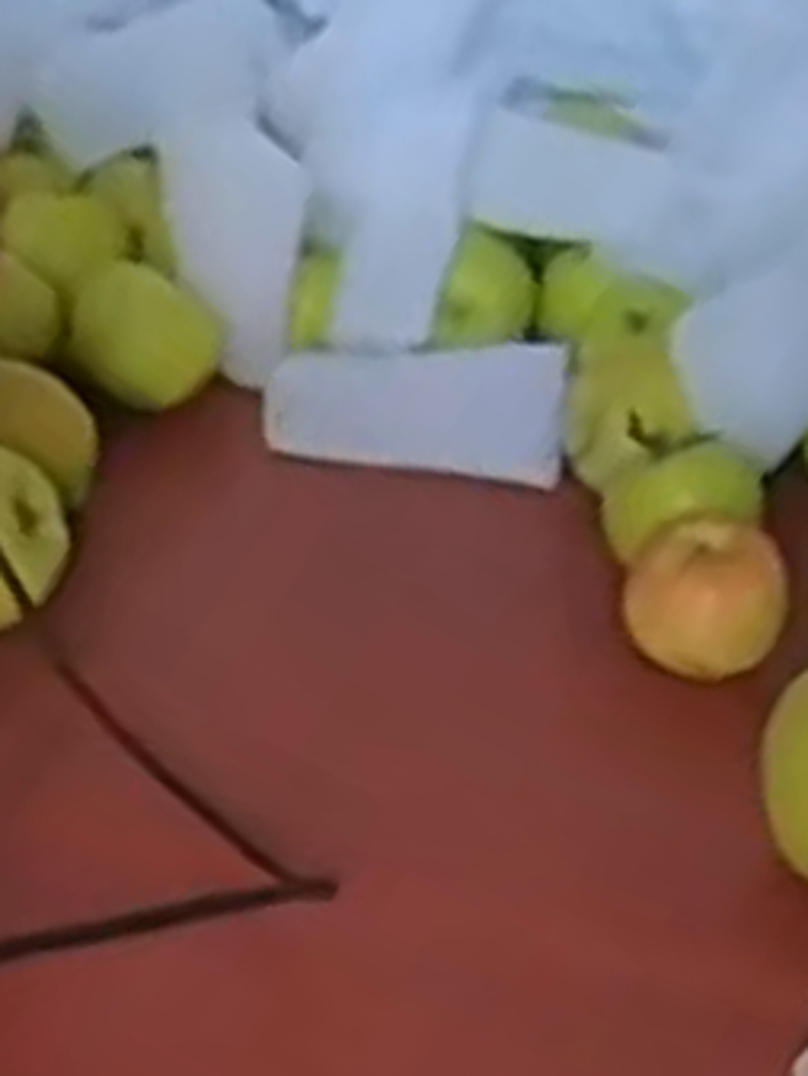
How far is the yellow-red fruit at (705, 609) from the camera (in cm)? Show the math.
Opposite edges: (620, 599), (789, 599)
Actual span ≈ 5.7 cm
Span in pixels = 789 - 620 = 169 px
Focal length ≈ 2120 px
Distance from the camera = focal length · actual span / span in pixels = 2120 · 5.7 / 169 = 71.5 cm
